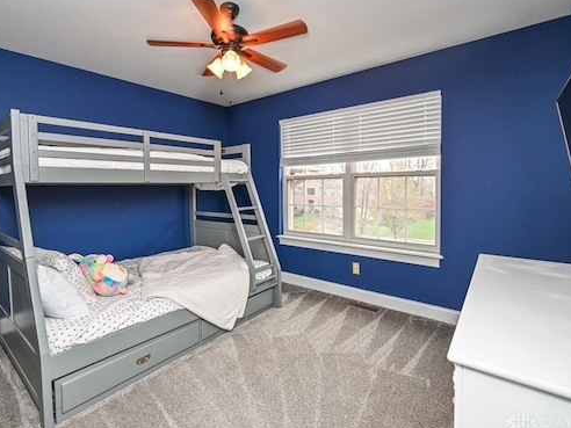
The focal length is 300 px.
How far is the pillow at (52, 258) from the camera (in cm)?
211.1
